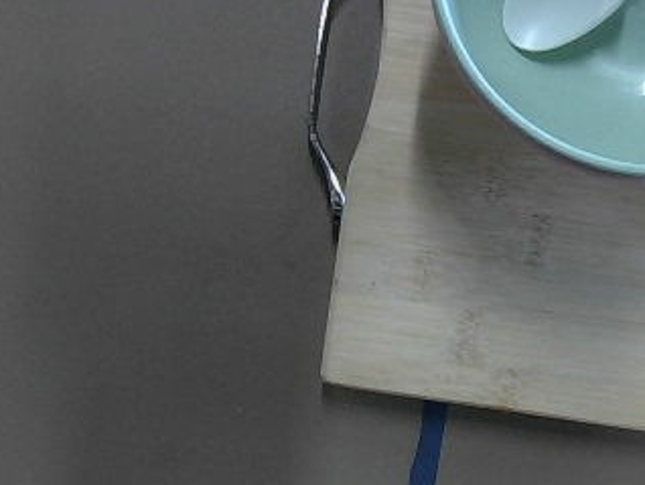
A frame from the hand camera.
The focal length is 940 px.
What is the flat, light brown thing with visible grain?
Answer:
A wooden board
what depth is the wooden board at <627, 315> at
Answer:
0.332 metres.
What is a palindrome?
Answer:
A palindrome is a word or phrase that reads the same forwards and backwards.
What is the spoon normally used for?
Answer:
It is used for scooping, stirring or eating food.
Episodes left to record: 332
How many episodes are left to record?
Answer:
332 episodes
Is the gap between the camera and the surface at <493, 141> smaller than 0.8 metres? Return a boolean.
Answer:
True
Estimate the camera's range to the surface at <321, 406>.
Answer:
0.351 metres.
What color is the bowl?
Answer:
Light blue-green
